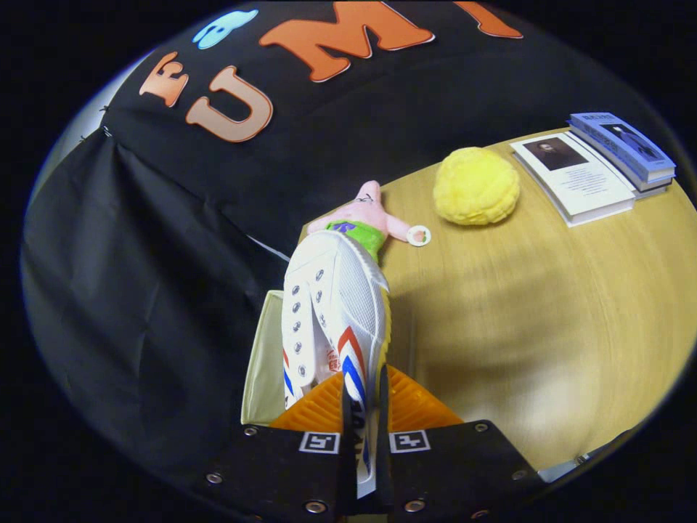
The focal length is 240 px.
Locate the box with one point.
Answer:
(260, 363)

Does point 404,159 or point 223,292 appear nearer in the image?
point 404,159

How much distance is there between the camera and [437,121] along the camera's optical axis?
0.505 metres

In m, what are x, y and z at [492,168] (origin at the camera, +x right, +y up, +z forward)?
(0.222, 0.171, 0.300)

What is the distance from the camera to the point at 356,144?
0.626 m

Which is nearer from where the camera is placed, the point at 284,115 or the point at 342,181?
the point at 284,115

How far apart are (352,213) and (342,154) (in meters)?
0.345

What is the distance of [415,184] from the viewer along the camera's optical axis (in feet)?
1.854

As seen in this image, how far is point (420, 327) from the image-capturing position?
1.142 ft

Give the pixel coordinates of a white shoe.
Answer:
(334,312)

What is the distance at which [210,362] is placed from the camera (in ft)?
2.272

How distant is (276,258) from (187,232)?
1.405 feet

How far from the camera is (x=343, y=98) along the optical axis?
0.496 m

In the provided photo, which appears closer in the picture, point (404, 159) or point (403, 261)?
point (403, 261)

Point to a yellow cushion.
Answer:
[475, 186]

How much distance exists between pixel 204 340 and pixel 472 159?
97.9 centimetres

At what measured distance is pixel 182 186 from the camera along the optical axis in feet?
2.491

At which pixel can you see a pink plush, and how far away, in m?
[370,214], 0.456 m

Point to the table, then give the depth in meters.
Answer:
(534, 327), 0.231 meters

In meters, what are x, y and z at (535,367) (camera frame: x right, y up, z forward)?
(0.231, -0.151, 0.200)

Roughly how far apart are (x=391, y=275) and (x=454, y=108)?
0.530 metres

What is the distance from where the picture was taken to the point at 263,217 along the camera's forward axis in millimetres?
931
